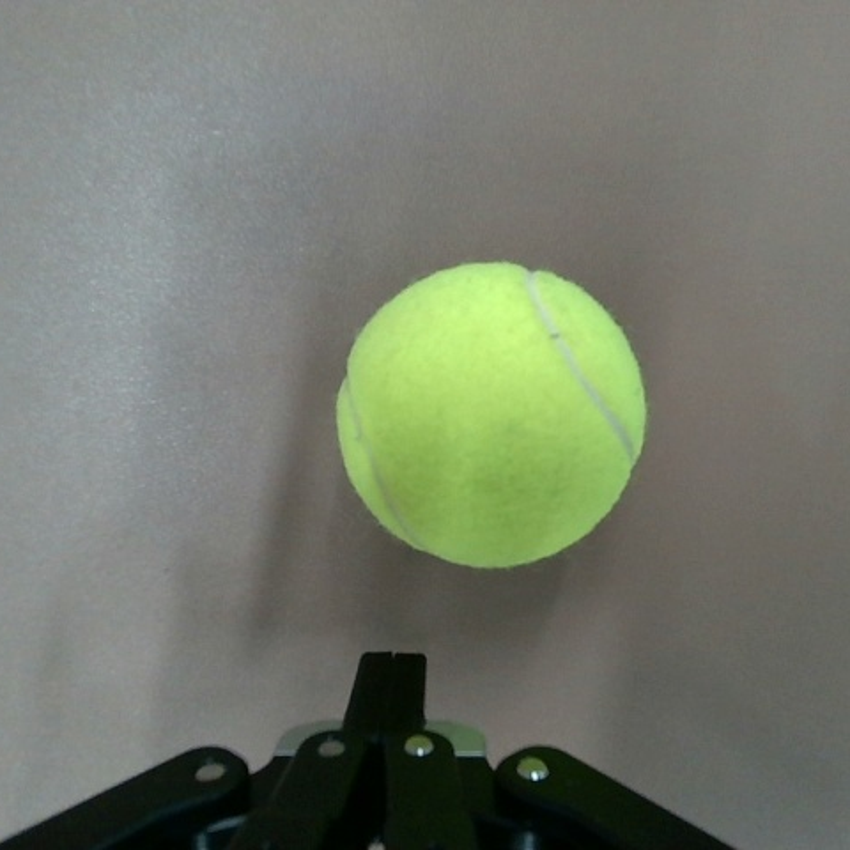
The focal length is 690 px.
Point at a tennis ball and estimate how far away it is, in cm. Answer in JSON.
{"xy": [493, 394], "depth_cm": 11.9}
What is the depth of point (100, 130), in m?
0.145
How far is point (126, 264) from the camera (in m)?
0.150
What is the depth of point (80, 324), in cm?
15.0
